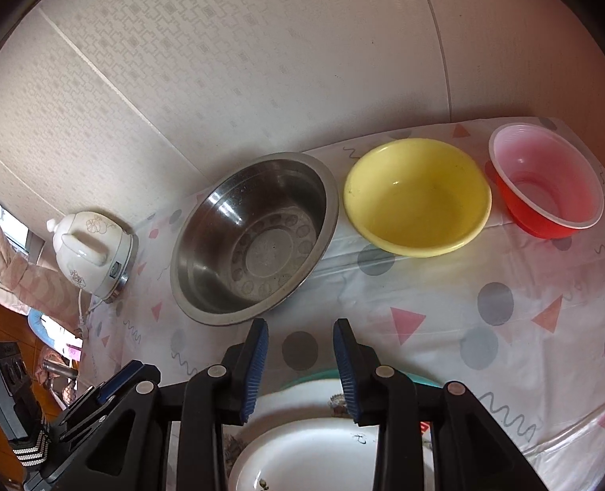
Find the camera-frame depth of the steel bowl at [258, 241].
About 257mm

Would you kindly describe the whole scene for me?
A table covered with a pale cloth patterned with triangles, circles and squiggles stands against a light tiled wall. On it are a white kettle, a metal bowl, a yellow bowl and a red bowl with a pink interior, with white dishes nearer the camera. Black gripper fingers reach in from the bottom of the view.

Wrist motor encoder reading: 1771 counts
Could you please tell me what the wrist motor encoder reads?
1771 counts

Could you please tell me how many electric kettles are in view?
One kettle

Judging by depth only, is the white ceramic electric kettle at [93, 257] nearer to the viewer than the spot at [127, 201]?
Yes

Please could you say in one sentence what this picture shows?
The picture shows a black gripper over a patterned tablecloth holding several bowls, white dishes and a kettle.

